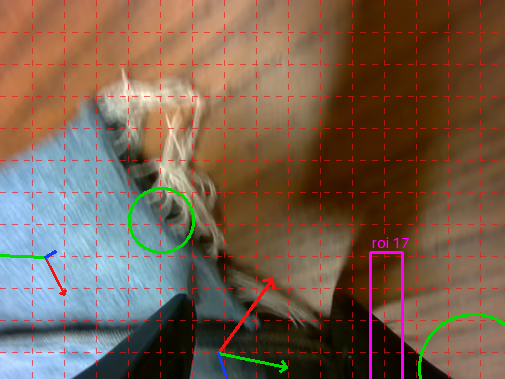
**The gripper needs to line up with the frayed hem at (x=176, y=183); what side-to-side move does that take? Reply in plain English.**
About 22 mm left, I think.

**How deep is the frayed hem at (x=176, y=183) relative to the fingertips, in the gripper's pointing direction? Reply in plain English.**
The frayed hem at (x=176, y=183): 9 mm.

